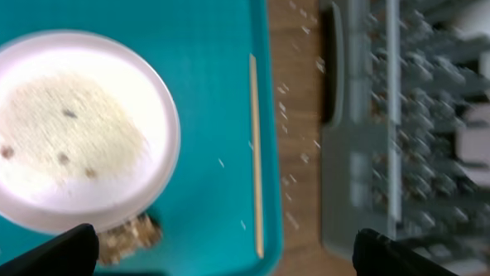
Query: Determine the left-right offset of the white plate located at (48,204) from the fingertips. Answer in inches. Return JSON. Use signs: + is right.
Result: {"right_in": -7}
Query: how much further forward from the fingertips to the white plate located at (48,204)
Answer in inches. Return JSON.
Result: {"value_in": 5}
